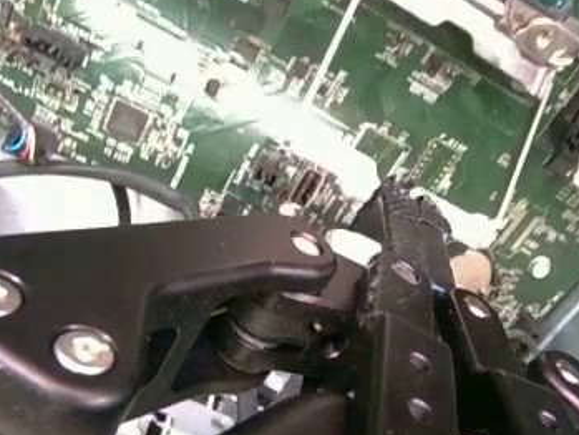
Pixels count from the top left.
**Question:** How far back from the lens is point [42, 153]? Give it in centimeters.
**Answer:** 21.9

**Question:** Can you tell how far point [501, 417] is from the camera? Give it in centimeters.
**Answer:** 9.0

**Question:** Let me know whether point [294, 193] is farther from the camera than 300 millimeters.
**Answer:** no

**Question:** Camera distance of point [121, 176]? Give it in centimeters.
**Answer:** 21.5

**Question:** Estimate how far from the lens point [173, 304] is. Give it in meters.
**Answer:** 0.090

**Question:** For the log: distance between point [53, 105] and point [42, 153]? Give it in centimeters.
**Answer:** 1.6

